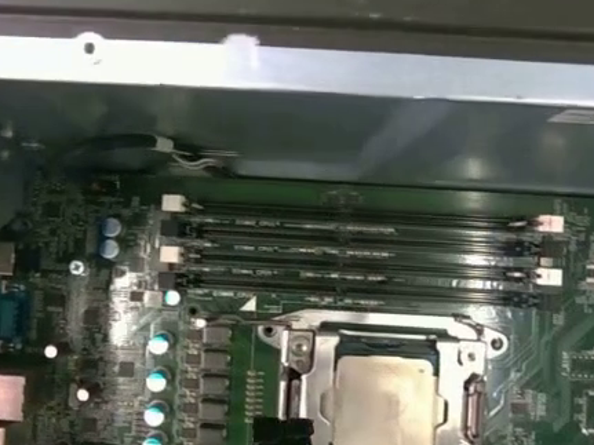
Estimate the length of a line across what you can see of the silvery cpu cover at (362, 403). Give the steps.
Physical span ≈ 8.3 cm
Edges: (279, 400), (484, 408)
Span in the image = √((484 − 279)² + (408 − 400)²) = 205 px
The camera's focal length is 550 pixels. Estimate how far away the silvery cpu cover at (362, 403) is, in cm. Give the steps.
Depth = focal length × physical span / span in the image = 550 × 8.3 / 205 = 22.3 cm
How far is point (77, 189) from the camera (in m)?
0.232
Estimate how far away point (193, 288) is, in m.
0.228
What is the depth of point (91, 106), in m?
0.144
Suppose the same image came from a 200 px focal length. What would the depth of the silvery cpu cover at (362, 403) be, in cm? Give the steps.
Depth = focal length × physical span / span in the image = 200 × 8.3 / 205 = 8.1 cm
